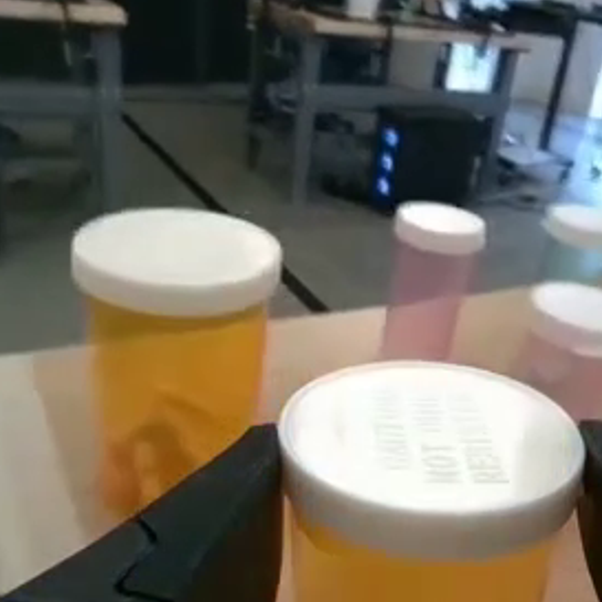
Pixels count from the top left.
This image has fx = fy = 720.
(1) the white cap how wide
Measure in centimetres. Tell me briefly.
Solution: Just about 4.1 centimetres.
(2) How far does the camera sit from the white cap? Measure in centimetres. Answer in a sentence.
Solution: That's 9.6 centimetres.
